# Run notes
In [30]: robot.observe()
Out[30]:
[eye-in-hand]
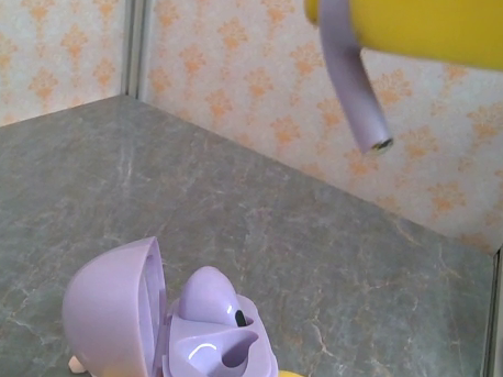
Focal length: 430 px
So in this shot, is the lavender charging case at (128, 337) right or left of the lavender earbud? left
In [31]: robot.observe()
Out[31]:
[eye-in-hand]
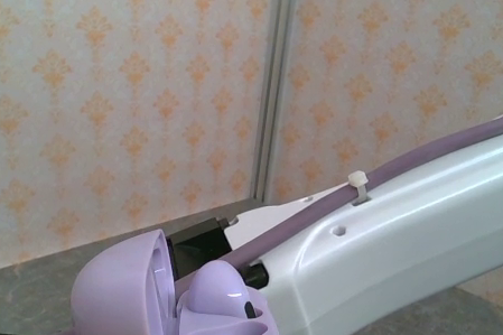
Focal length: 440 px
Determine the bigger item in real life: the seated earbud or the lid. the lid
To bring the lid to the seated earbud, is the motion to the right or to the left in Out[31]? right
